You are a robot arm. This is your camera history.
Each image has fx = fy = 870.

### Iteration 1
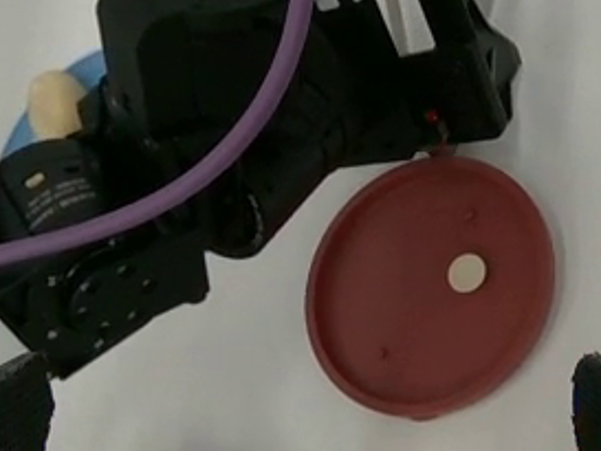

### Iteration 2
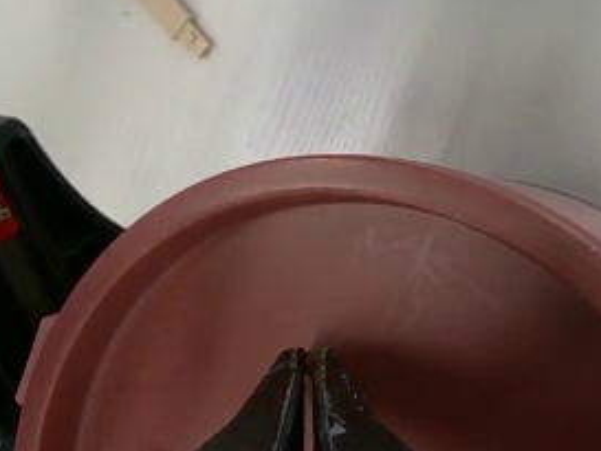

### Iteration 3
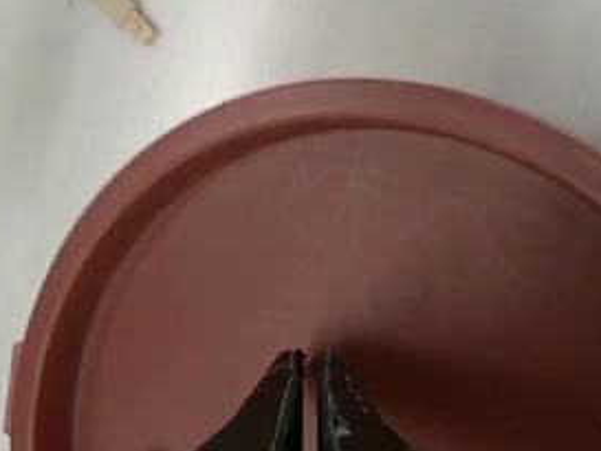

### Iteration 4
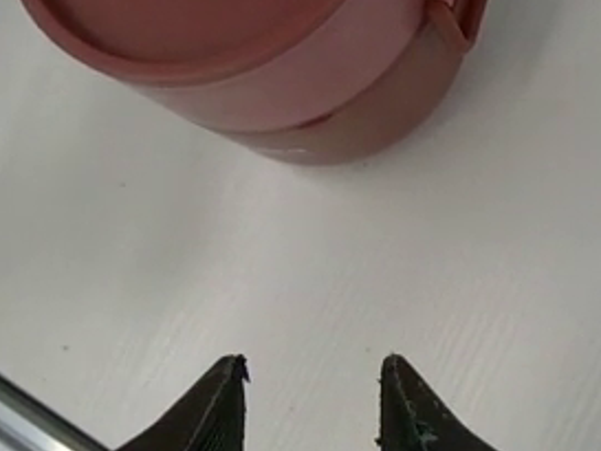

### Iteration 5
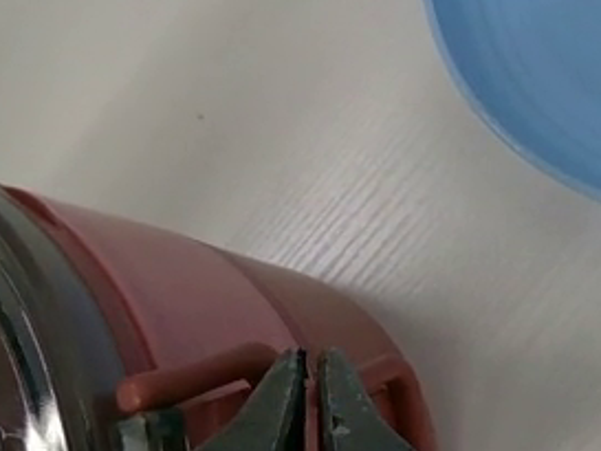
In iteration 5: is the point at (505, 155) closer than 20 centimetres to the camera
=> Nope.
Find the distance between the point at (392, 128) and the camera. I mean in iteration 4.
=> 38.3 centimetres.
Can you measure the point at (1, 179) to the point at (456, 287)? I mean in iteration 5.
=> 21.8 centimetres.
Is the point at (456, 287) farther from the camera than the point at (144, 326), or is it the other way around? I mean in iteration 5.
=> The point at (456, 287).
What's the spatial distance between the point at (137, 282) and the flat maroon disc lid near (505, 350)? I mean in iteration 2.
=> 6.9 centimetres.
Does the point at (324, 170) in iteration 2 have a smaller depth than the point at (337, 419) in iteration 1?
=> Yep.
